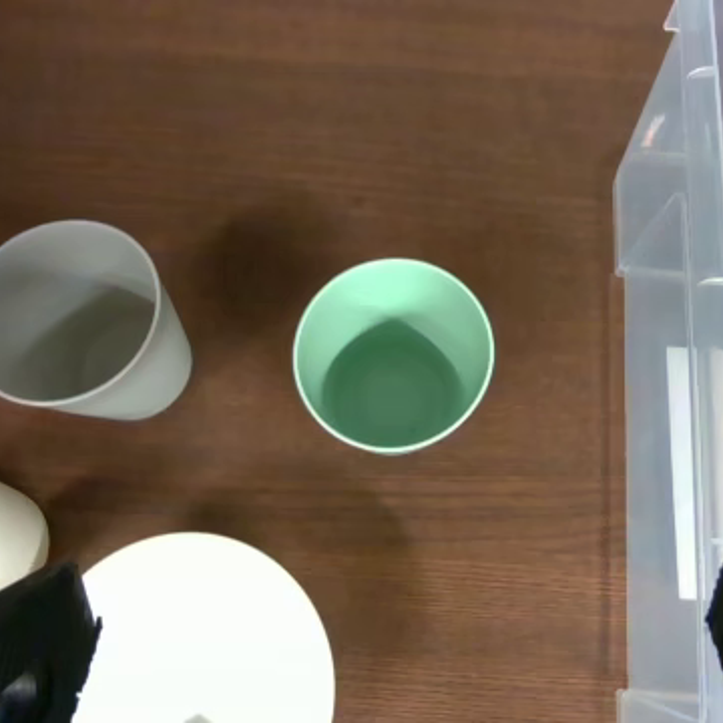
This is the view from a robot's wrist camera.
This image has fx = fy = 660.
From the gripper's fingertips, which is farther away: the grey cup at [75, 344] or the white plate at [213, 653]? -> grey cup
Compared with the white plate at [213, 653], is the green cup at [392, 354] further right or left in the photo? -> right
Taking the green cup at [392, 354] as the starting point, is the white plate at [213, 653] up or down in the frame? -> down
